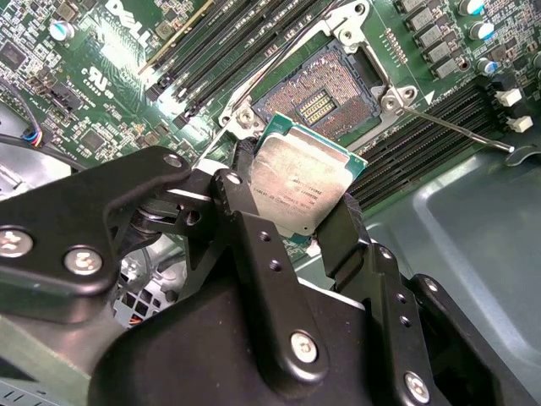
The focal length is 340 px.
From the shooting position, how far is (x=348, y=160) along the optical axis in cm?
13.6

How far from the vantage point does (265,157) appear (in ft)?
0.46

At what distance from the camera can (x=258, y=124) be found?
0.655 ft

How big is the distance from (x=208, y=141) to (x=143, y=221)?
0.366 feet

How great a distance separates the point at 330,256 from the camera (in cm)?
13.9

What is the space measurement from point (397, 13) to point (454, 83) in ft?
0.17

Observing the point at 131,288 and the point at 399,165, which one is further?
the point at 131,288

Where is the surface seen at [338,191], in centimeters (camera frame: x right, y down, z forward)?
(3.0, -0.4, 14.5)

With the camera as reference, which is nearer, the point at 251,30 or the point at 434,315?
the point at 434,315

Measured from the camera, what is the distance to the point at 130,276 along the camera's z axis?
0.925 ft

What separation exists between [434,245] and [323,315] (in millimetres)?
135

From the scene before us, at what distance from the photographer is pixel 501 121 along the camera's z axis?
0.20 metres

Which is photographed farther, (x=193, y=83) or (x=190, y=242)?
(x=193, y=83)

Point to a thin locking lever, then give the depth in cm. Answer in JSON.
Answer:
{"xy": [456, 128], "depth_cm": 16.3}

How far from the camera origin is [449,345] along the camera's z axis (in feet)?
0.33

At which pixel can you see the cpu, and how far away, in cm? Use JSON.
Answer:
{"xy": [292, 187], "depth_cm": 14.4}

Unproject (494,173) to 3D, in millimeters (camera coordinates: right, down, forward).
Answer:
(139, -16, 204)

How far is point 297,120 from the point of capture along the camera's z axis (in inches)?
7.90

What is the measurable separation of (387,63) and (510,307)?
136mm
